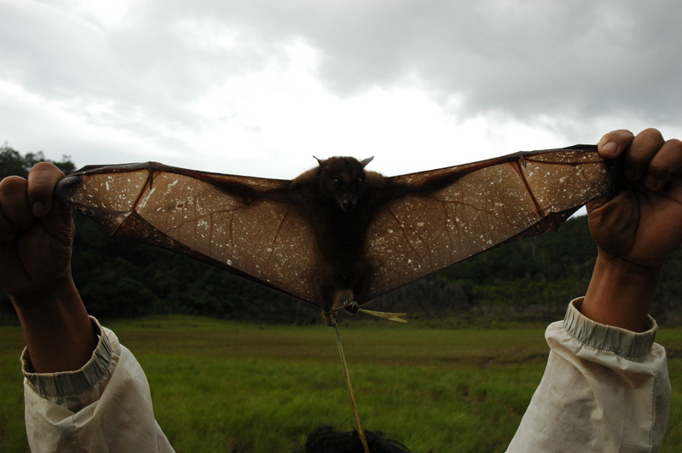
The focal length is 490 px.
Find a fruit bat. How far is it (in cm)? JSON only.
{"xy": [341, 217], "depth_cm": 45.1}
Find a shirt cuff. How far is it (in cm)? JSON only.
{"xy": [609, 334], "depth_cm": 40.0}
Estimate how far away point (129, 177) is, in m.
0.40
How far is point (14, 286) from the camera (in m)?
0.39
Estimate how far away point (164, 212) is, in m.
0.41
